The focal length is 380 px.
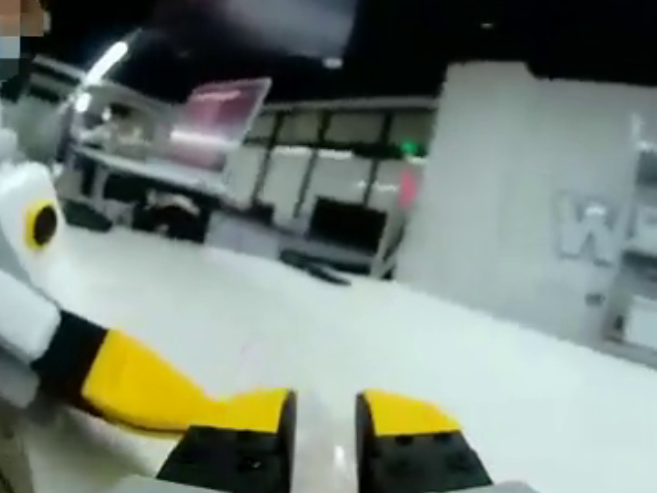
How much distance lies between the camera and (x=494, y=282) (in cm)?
268.0

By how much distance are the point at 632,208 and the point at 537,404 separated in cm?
212.8

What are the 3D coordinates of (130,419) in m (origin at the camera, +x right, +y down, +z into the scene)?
(-0.060, 0.055, 0.099)

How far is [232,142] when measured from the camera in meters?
0.748

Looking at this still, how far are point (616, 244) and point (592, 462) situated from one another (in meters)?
2.673

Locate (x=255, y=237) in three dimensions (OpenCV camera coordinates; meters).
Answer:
(-0.477, -0.057, 2.516)

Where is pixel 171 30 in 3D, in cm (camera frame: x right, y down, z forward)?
(-39.3, -54.0, 80.2)

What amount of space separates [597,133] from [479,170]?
104.0 cm

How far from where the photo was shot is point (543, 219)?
2.556 metres

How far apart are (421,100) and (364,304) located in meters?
3.661

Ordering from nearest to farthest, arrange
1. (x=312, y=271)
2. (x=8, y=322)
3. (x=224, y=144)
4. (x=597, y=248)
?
(x=8, y=322) → (x=224, y=144) → (x=312, y=271) → (x=597, y=248)

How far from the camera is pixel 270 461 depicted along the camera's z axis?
7.4cm

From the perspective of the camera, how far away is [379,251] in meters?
3.056

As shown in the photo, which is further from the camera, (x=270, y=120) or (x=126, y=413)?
(x=270, y=120)

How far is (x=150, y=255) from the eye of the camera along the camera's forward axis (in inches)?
21.07

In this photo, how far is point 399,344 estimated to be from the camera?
505mm

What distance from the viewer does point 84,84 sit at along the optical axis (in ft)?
12.755

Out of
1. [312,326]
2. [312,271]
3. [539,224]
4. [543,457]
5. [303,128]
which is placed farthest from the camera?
[303,128]

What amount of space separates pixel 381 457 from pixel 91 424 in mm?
142

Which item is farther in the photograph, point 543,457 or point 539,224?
point 539,224

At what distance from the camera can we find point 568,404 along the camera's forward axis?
15.49 inches

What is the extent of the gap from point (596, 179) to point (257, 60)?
266.3 cm

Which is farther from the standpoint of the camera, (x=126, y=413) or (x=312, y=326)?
(x=312, y=326)
